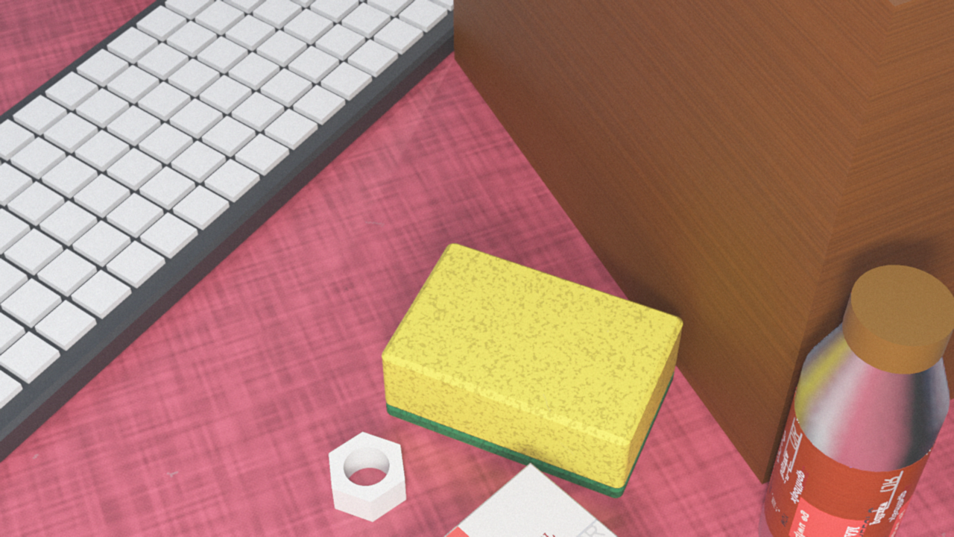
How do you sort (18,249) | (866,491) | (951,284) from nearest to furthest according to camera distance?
1. (866,491)
2. (951,284)
3. (18,249)

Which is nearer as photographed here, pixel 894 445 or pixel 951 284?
pixel 894 445

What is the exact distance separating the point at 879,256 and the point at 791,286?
0.093 feet

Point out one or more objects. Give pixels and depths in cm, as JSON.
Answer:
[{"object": "nut", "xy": [361, 458], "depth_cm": 52.2}]

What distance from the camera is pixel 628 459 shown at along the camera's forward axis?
0.504 meters

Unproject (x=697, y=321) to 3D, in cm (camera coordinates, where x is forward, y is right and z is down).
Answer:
(52.6, 8.1, 1.9)

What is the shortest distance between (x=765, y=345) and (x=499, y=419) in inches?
3.84

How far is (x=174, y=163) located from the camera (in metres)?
0.606

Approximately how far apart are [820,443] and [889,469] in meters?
0.022

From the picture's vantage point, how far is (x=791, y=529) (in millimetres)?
478

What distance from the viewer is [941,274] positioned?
1.544 feet

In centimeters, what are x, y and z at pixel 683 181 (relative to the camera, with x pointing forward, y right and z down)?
(49.8, 7.1, -3.0)

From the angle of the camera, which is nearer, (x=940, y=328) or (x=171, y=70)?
(x=940, y=328)

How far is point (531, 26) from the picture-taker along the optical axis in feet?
1.887

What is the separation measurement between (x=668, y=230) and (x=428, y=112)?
16.8cm

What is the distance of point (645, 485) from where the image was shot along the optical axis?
20.58 inches

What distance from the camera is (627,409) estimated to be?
500mm

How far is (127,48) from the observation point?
65.5 cm
